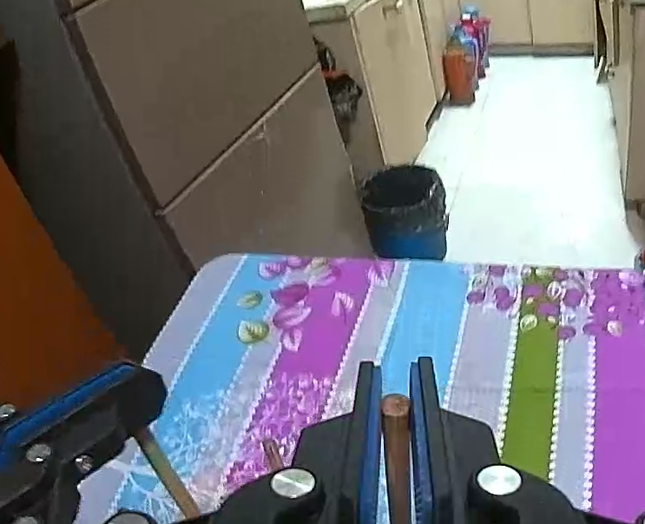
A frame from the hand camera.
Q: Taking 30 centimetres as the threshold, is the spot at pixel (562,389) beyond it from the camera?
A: Yep.
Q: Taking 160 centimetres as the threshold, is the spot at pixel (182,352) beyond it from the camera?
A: Nope.
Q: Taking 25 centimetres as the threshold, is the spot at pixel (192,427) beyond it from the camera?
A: Yep.
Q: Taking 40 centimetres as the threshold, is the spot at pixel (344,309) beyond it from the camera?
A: Yep.
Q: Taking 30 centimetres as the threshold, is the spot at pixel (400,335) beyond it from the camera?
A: Yep.
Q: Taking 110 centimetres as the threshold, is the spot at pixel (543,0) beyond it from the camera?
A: Yep.
